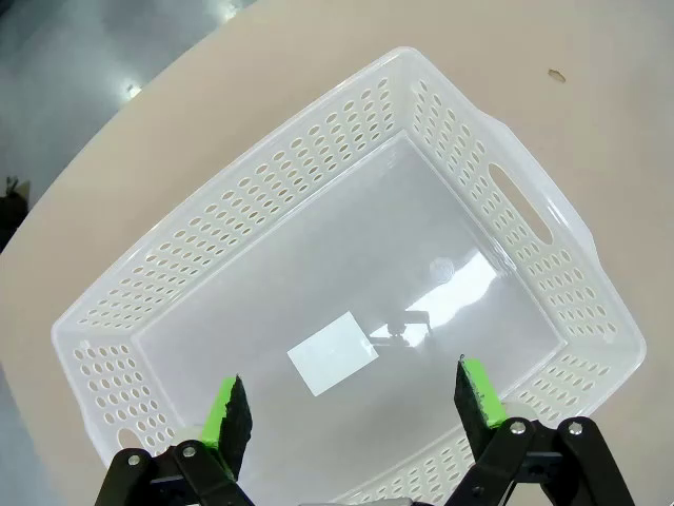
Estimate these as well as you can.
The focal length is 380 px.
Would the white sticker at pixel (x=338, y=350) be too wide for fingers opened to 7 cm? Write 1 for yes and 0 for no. 0
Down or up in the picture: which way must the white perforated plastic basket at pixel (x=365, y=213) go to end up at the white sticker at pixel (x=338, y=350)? down
